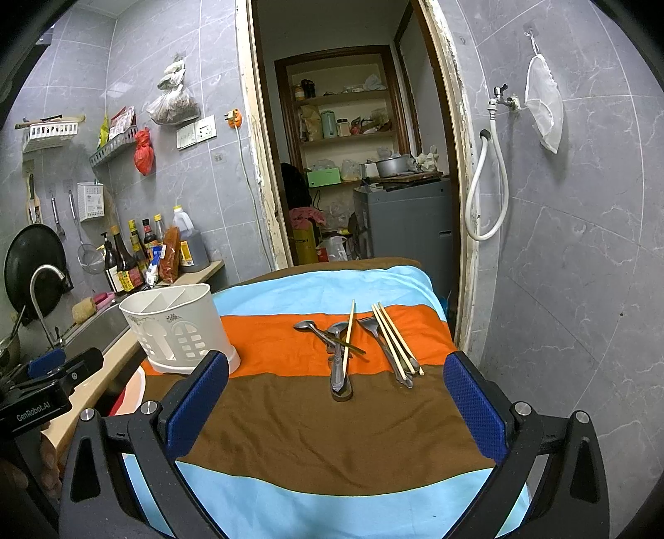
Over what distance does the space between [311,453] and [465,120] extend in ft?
3.227

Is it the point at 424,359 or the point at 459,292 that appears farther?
the point at 459,292

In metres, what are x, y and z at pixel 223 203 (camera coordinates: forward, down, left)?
(0.830, -0.275, 0.397)

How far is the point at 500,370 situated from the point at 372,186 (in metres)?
1.198

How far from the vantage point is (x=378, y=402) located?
25.5 cm

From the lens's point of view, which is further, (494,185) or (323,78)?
(323,78)

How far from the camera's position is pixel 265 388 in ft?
0.973

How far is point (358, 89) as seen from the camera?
5.446 feet

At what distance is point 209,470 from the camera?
0.593 ft

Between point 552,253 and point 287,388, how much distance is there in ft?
2.420

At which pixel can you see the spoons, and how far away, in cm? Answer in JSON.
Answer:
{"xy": [338, 348], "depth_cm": 34.1}

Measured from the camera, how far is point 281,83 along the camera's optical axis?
1.603 m

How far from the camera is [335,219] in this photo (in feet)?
6.508

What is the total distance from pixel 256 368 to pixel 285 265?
2.060 feet

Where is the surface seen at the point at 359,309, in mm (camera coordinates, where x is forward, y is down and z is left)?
(452, 53, -46)

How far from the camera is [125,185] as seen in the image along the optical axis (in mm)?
782

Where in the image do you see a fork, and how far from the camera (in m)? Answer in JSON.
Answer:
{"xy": [384, 344], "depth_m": 0.349}

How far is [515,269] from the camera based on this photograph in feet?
2.406

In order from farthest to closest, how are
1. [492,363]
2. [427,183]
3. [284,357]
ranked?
[427,183] > [492,363] > [284,357]
